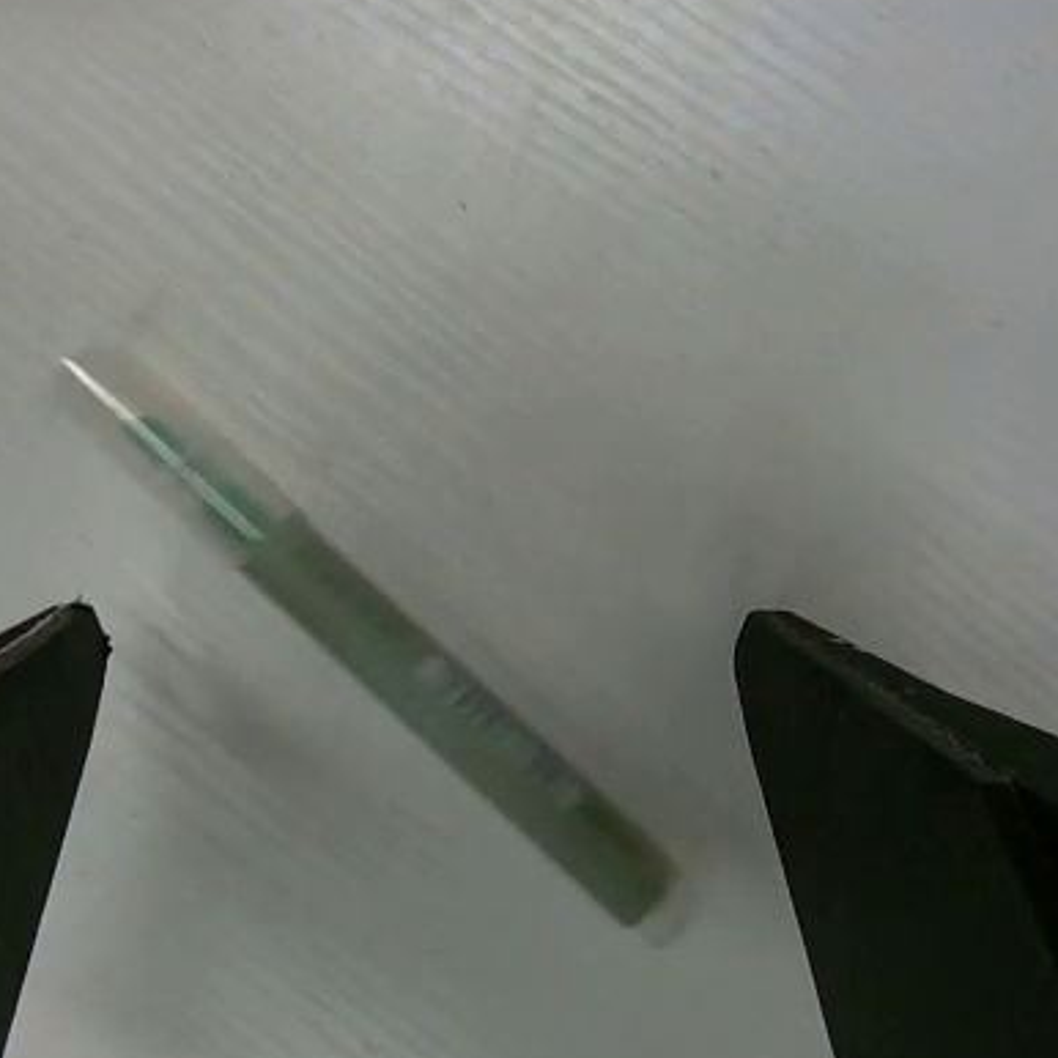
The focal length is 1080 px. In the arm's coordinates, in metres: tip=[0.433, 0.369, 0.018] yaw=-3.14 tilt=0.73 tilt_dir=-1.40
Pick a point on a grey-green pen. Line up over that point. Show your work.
Grey-green pen: at (253, 524)
Where the gripper would land: (421, 618)
Gap right in the image ≈ -0.025 m
Gap up in the image ≈ 0.013 m
Image right, in the arm's axes = (cos(yaw), sin(yaw)) = (cos(-3.14), sin(-3.14)) = (-1.000, -0.002)
Image up, in the arm's axes = (-sin(yaw), cos(yaw)) = (0.002, -1.000)
Move = gap right × image right + gap up × image up = -0.025 × (-1.000, -0.002) + 0.013 × (0.002, -1.000) = (0.025, -0.013) m
Target = tip + move = (0.433, 0.369) + (0.025, -0.013) = (0.458, 0.356) m
Distance to move = √(0.025² + (-0.013)²) = 0.028 m
Lined up already (within 0.02 m)? 0.028 ≥ 0.02, so no
